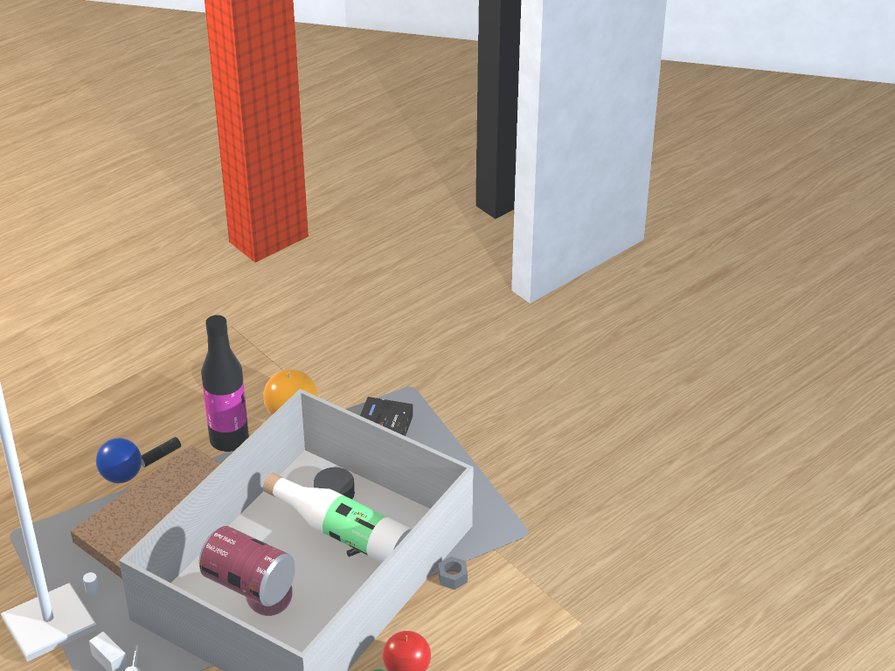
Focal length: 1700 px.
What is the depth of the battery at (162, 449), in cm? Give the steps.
Actual size ≈ 6.3 cm
Endpoints: (142, 461), (178, 441)
Size in the image = sqrt((178 - 142)^2 + (461 - 441)^2) = 41 px
Depth = focal length * actual size / size in the image = 1700 * 6.3 / 41 = 261.2 cm
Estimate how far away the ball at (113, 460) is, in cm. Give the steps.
Actual size ≈ 6.5 cm
Endpoints: (96, 460), (142, 460)
Size in the image = 142 - 96 = 46 px
Depth = focal length * actual size / size in the image = 1700 * 6.5 / 46 = 240.2 cm
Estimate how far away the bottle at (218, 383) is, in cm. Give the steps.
Actual size ≈ 5.7 cm
Endpoints: (203, 385), (242, 381)
Size in the image = sqrt((242 - 203)^2 + (385 - 381)^2) = 39 px
Depth = focal length * actual size / size in the image = 1700 * 5.7 / 39 = 248.5 cm
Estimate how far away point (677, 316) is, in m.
3.765
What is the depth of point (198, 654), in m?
2.265
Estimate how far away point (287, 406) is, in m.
2.472
